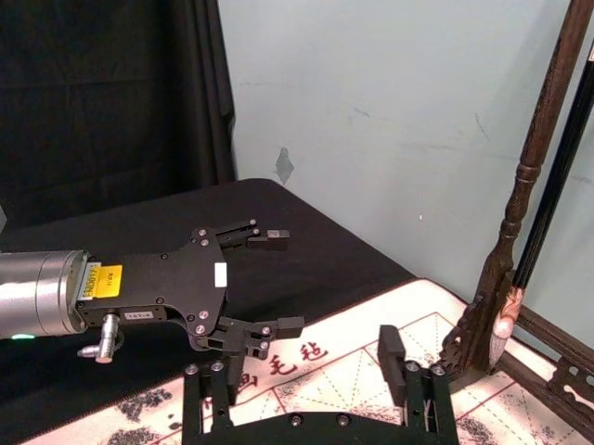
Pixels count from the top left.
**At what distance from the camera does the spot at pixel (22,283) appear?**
That's 22.0 centimetres.

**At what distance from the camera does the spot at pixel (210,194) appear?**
That's 69.8 centimetres.

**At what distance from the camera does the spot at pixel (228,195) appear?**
That's 69.0 centimetres.

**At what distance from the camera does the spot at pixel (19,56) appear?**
That's 69.7 centimetres.

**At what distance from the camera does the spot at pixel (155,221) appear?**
That's 60.8 centimetres.

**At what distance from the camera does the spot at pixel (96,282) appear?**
That's 24.1 centimetres.

